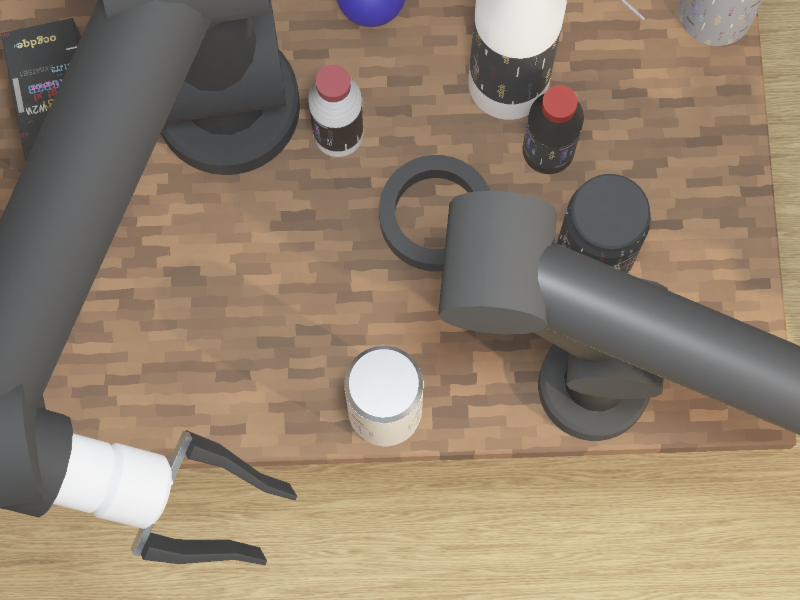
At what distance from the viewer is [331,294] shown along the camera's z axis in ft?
5.309

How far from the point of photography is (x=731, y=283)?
162.0 centimetres

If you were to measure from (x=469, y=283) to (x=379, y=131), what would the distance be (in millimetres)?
484

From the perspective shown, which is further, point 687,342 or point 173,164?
point 173,164

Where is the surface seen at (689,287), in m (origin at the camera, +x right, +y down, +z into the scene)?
(0.265, -0.011, 1.619)

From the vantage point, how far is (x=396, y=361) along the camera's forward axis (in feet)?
4.847

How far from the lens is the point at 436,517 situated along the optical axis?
2191 millimetres

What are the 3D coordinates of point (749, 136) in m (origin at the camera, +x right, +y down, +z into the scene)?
(0.328, -0.153, 1.656)

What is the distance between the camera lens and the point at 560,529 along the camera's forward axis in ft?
7.176

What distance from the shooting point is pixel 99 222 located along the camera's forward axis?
1.252 m

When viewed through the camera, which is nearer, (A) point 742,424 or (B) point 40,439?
(B) point 40,439

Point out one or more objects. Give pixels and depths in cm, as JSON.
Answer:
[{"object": "jar", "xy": [607, 221], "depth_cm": 148.9}, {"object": "can", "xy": [384, 395], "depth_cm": 147.0}]

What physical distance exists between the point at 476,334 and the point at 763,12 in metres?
0.955

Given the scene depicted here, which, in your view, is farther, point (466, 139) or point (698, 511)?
point (698, 511)

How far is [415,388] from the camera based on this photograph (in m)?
1.471

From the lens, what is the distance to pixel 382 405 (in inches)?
57.79

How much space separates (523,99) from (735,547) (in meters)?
0.808

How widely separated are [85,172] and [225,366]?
40.0 centimetres
